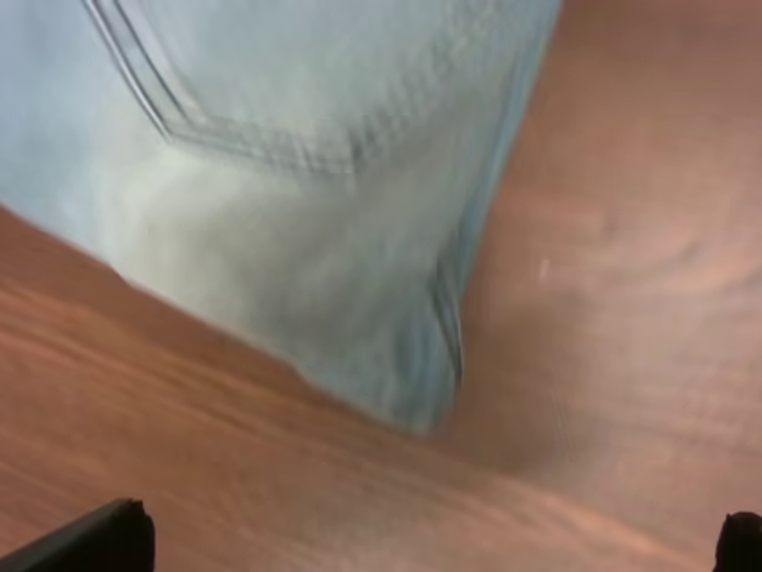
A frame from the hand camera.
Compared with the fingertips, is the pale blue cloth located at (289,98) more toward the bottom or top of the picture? Top
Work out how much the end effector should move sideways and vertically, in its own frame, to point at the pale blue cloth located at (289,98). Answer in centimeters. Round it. Left 6 centimeters, up 5 centimeters
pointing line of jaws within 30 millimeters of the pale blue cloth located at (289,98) Nope
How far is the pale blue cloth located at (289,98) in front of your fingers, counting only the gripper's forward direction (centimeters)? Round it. 20 centimeters
